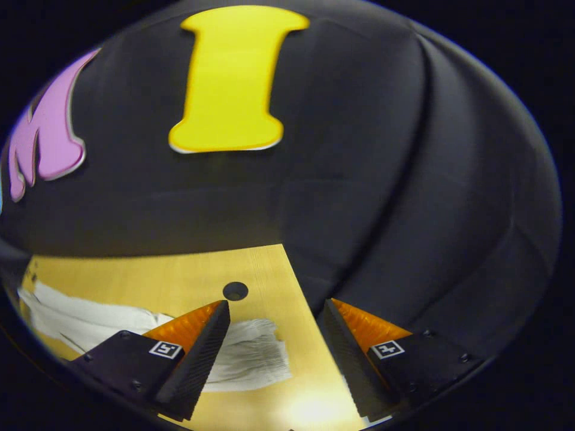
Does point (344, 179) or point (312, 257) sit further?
point (312, 257)

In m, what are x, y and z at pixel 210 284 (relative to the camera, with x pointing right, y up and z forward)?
(-0.170, -0.175, 0.377)

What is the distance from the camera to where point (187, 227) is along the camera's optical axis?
0.360m

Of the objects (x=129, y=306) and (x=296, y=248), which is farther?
(x=296, y=248)

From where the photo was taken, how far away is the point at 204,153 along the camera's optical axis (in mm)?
248

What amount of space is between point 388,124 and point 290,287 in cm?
41.7

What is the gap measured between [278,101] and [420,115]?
28.7 cm

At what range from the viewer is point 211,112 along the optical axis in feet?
0.661

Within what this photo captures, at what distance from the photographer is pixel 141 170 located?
0.227 m

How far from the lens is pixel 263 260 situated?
1.517 feet

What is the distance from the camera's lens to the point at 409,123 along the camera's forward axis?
275 mm

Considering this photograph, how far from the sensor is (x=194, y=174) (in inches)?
10.60

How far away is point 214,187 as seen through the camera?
0.986 feet

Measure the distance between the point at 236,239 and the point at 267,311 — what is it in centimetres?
20.1

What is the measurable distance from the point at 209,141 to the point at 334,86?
0.204 m

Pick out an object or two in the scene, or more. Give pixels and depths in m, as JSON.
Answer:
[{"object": "wooden table", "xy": [179, 278], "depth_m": 0.378}, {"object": "gathered waist", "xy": [251, 356], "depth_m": 0.221}]

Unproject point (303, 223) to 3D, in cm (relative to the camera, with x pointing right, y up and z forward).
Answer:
(3.6, -2.1, 43.0)

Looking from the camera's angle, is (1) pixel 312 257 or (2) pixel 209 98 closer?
(2) pixel 209 98
